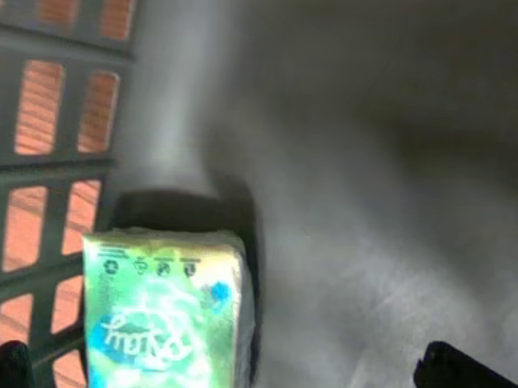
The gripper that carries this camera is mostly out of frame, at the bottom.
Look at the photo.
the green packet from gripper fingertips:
0.053 m
